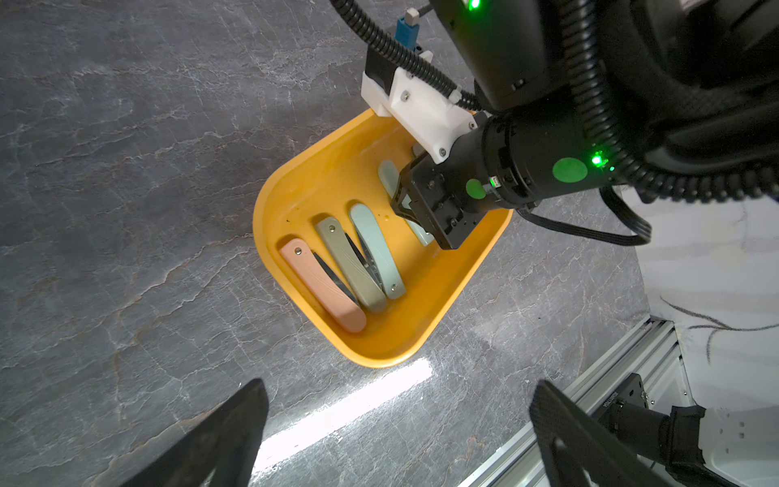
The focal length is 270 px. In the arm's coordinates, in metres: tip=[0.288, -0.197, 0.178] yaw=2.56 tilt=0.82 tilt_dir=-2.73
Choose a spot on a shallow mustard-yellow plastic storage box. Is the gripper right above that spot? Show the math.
Shallow mustard-yellow plastic storage box: at (328, 178)
Where the gripper would land: (297, 337)
Offset right in the image ≈ 0.019 m
Offset up in the image ≈ 0.138 m
Image right, in the arm's axes = (cos(yaw), sin(yaw)) = (cos(2.56), sin(2.56)) = (-0.836, 0.549)
Image up, in the arm's axes = (-sin(yaw), cos(yaw)) = (-0.549, -0.836)
Move = offset right × image right + offset up × image up = 0.019 × (-0.836, 0.549) + 0.138 × (-0.549, -0.836) = (-0.092, -0.105) m
New position = tip + move = (0.288, -0.197) + (-0.092, -0.105) = (0.196, -0.302) m
Distance to move = √((-0.092)² + (-0.105)²) = 0.140 m
Lined up (within 0.02 m)? 0.140 ≥ 0.02, so no
